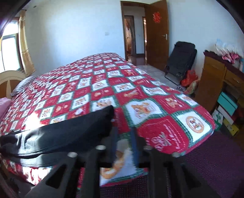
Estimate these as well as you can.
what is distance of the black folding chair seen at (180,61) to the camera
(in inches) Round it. The black folding chair seen at (180,61) sits about 56 inches away.
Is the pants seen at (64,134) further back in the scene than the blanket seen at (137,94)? no
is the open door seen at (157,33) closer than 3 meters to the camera yes
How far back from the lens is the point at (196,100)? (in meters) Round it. I'd say 0.98 meters.
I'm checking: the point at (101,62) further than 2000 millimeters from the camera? no
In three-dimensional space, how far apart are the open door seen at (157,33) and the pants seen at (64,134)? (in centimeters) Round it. Looks like 272 centimeters.
